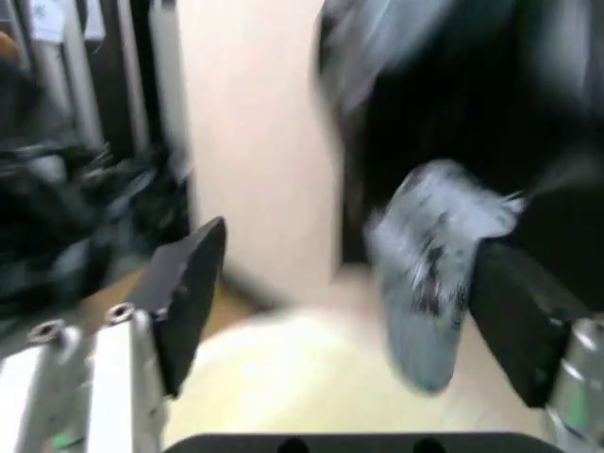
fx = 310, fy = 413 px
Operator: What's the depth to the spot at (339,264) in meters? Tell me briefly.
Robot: Depth: 0.546 meters.
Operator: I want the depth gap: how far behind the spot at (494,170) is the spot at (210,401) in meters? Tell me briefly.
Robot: 0.217 meters, approximately.
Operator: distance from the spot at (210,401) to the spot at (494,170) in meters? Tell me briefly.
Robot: Roughly 0.507 meters in a straight line.
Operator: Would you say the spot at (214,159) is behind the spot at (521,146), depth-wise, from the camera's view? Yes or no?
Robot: yes
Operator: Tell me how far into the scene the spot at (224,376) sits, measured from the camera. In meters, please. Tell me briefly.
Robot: Roughly 0.564 meters from the viewpoint.
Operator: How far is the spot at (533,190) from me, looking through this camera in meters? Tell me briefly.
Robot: 0.307 meters, roughly.
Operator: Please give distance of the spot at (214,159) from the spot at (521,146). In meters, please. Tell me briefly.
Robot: Best guess: 0.584 meters.
